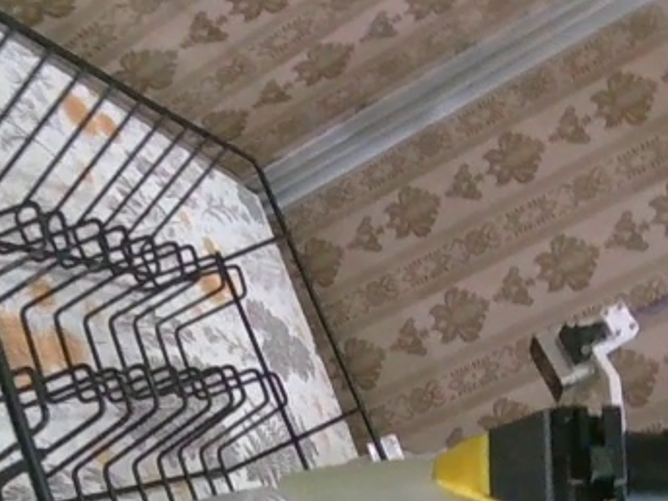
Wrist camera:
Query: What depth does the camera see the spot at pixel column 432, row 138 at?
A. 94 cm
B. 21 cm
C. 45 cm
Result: A
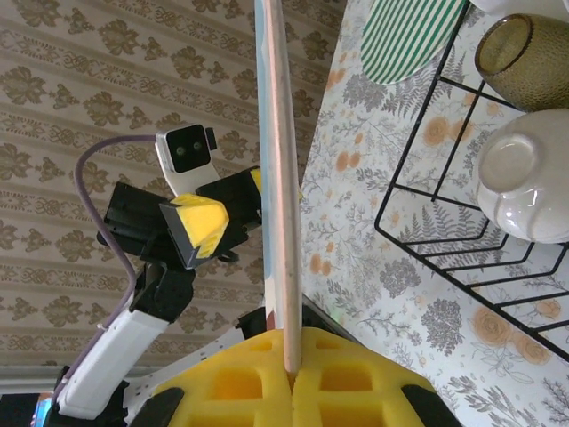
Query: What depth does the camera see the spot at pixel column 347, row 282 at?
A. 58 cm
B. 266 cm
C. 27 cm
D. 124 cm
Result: A
